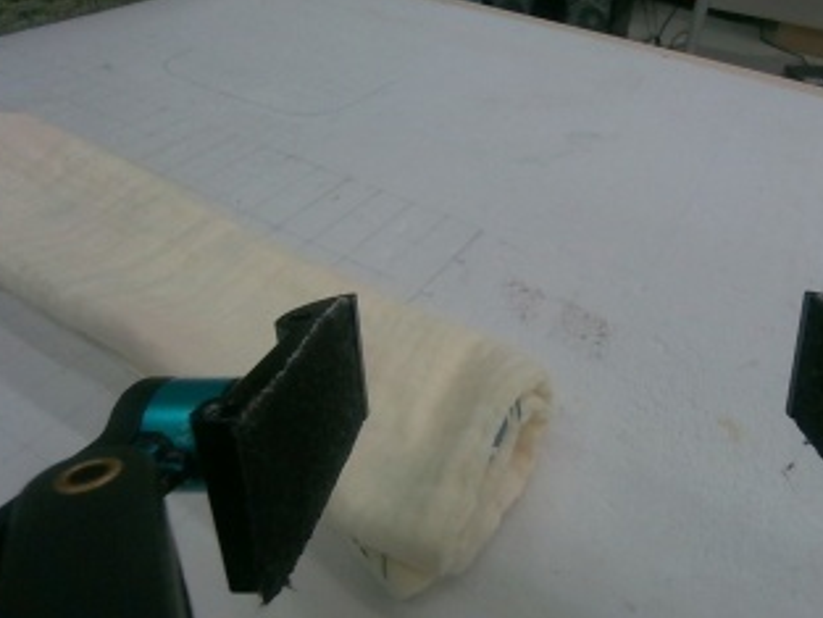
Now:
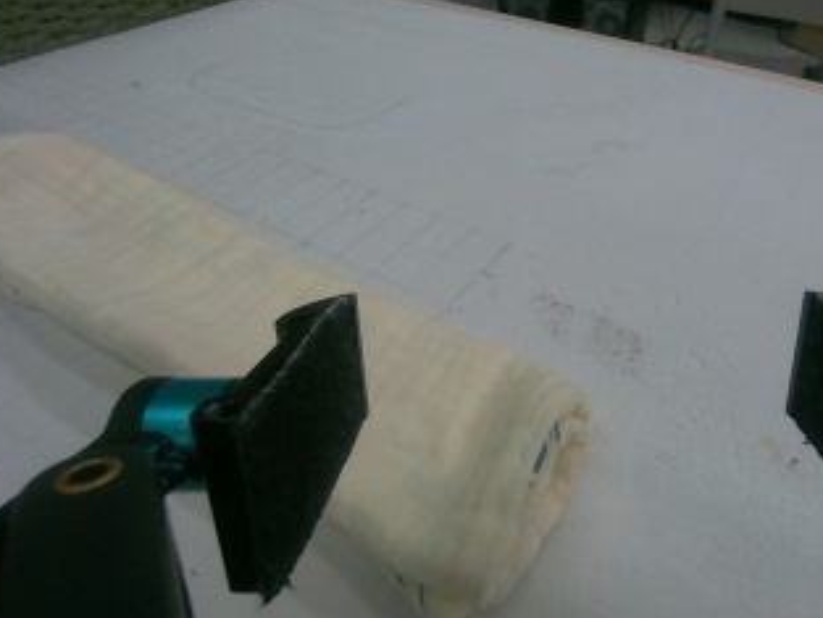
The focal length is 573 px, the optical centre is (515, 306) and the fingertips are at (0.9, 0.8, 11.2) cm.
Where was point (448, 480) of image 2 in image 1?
[412, 456]
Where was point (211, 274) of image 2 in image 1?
[182, 256]
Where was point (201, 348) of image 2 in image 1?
[170, 327]
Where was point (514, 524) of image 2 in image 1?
[472, 495]
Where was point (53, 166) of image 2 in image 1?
[21, 147]
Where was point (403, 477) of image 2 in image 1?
[369, 453]
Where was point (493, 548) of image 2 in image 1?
[451, 518]
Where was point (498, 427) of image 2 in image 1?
[462, 405]
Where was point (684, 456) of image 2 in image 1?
[645, 436]
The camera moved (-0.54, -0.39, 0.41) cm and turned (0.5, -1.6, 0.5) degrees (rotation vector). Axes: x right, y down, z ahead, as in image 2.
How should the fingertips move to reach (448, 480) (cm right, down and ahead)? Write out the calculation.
Same point in image 1: (412, 456)
Lens distortion: small
Without the rotation = (412, 456) rotated by (-0.5, 1.6, -0.5) degrees = (430, 461)
Shift in y = 461 - 480 = -19 px
Pixels from centre = 461 - 306 = 155 px
Depth = (focal length · move down - pixels from centre · move ahead) / shift = (573 · (-0.39) - 155 · 0.41) / (-19) = (-223.47 - 63.55) / (-19) = -287.02 / (-19) = 15.1 cm
Right of the camera = (x - centre x) · depth / focal length = (448 - 515) · 15.1 / 573 = -1.8 cm
Down from the camera = (y - centre y) · depth / focal length = (480 - 306) · 15.1 / 573 = 4.6 cm
Offset = (right, down, depth) - fingertips = (-1.8, 4.6, 15.1) - (0.9, 0.8, 11.2) = (-2.7, 3.8, 3.9) cm
Would the fingertips close on that exact spot? no
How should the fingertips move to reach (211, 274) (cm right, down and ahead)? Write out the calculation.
Same point in image 1: (182, 256)
Lens distortion: small
Without the rotation = (182, 256) rotated by (-0.5, 1.6, -0.5) degrees = (203, 265)
Shift in y = 265 - 274 = -9 px, too small to triangulate
Estimated depth ≈ 20.4 cm
Right of the camera = (x - centre x) · depth / focal length = (211 - 515) · 20.4 / 573 = -10.8 cm
Down from the camera = (y - centre y) · depth / focal length = (274 - 306) · 20.4 / 573 = -1.1 cm
Offset = (right, down, depth) - fingertips = (-10.8, -1.1, 20.4) - (0.9, 0.8, 11.2) = (-11.7, -1.9, 9.2) cm
Would the fingertips close on that exact spot? no
